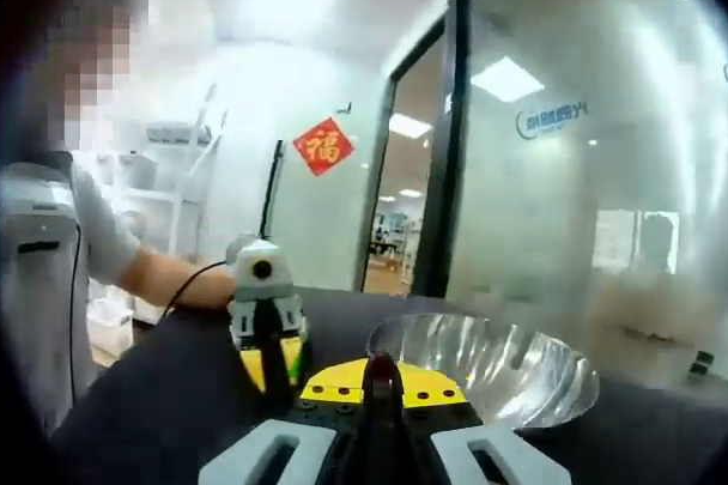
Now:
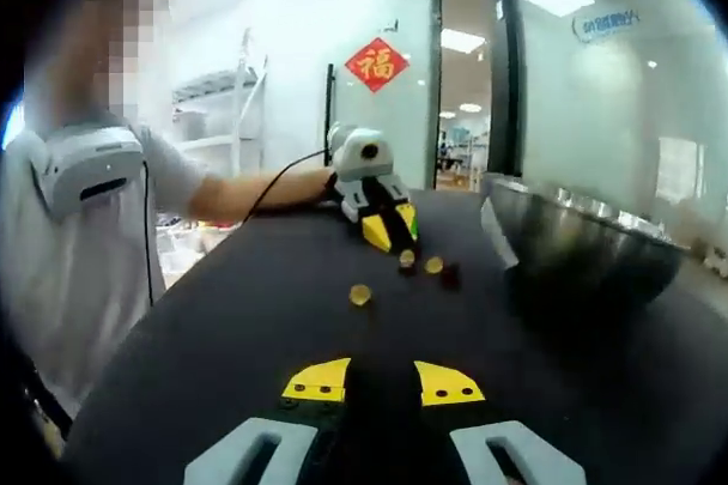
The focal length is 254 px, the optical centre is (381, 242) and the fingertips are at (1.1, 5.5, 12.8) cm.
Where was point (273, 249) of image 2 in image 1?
[184, 361]
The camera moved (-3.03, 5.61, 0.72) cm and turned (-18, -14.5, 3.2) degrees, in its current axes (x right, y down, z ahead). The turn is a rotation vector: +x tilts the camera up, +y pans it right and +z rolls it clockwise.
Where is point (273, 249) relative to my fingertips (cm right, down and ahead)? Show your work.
Match in image 1: (184, 361)
Lens distortion: too large to triangulate
Depth by eye ≈ 26.2 cm
Right of the camera ≈ -11.9 cm
Down from the camera ≈ 0.8 cm
Offset = (right, down, depth) - fingertips = (-11.9, 0.8, 26.2) - (1.1, 5.5, 12.8) = (-13.0, -4.7, 13.4) cm
If I closed now, would that point be between the fingertips? no
